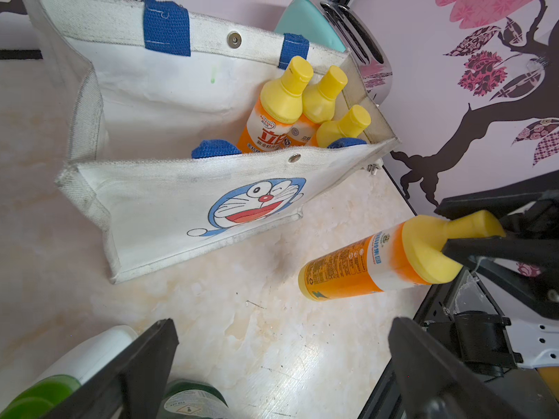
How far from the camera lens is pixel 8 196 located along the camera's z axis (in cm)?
28.2

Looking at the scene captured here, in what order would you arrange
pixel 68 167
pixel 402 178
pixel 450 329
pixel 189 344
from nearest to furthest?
pixel 68 167, pixel 189 344, pixel 450 329, pixel 402 178

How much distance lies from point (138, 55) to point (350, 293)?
11.85 inches

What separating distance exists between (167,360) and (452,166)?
0.767 meters

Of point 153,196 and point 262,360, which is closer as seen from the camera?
point 153,196

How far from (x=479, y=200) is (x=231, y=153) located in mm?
176

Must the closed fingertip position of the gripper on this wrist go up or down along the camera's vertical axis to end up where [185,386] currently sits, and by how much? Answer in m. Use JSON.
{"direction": "down", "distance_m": 0.138}

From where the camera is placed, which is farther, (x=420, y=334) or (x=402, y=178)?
(x=402, y=178)

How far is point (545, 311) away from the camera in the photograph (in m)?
0.154

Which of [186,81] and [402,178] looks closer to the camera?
[186,81]

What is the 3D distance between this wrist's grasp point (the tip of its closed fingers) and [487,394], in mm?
63

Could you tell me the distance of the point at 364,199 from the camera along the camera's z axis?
0.590m

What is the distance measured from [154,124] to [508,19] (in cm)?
70.8

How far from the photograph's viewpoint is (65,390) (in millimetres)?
127

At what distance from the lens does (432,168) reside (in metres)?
0.672

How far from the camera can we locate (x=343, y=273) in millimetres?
262

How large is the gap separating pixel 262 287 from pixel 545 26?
70.9 cm

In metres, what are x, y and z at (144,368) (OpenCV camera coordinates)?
(-0.046, 0.051, 0.083)

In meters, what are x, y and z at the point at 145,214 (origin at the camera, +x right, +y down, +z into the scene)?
(-0.109, 0.004, 0.192)

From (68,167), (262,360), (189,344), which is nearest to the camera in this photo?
(68,167)

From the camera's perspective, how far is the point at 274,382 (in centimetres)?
34.5

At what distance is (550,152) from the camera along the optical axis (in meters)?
0.498

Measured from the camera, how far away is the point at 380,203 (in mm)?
611

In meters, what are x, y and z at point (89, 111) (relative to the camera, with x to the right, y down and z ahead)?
(-0.111, -0.054, 0.136)

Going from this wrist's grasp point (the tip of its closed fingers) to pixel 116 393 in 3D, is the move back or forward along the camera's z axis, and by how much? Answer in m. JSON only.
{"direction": "back", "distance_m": 0.026}

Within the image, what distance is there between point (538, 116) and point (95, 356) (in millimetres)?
801

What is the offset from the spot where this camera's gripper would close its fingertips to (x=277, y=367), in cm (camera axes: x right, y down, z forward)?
(-0.4, 17.0, 25.7)
